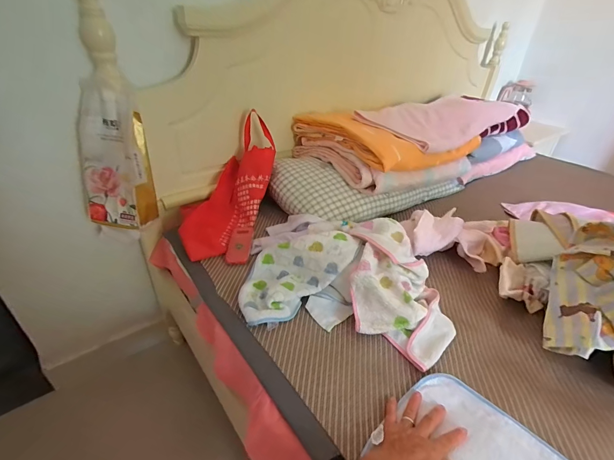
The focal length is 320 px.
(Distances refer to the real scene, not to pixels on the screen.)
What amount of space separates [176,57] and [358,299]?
842 millimetres

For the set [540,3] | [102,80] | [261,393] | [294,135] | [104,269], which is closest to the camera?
[261,393]

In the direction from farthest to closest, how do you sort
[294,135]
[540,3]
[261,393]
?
[540,3]
[294,135]
[261,393]

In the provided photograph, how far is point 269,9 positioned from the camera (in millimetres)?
891

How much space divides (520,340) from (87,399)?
1.234 metres

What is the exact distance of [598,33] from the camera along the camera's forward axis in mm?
1581

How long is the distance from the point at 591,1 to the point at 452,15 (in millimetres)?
914

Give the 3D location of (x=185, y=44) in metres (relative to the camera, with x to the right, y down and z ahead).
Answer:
(-0.349, -0.535, 0.913)

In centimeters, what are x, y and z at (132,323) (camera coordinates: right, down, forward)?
(-55.6, 29.9, 101.1)

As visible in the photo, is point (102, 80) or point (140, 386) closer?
point (102, 80)

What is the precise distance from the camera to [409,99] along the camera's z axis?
4.779ft

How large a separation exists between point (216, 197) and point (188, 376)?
704mm

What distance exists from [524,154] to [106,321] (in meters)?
1.740

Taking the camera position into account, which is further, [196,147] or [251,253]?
[196,147]

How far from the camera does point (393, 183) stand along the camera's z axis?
88.6 centimetres

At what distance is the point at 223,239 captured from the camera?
0.830 m

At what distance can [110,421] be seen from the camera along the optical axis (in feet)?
3.456

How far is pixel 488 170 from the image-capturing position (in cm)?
123.2

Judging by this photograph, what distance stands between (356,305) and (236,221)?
42.9cm

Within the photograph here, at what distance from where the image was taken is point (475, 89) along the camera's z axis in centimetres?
160.1

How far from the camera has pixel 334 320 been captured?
0.637 m

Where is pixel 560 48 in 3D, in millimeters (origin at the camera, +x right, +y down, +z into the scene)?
(1351, -970, 1691)

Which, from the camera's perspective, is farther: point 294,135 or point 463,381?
point 294,135
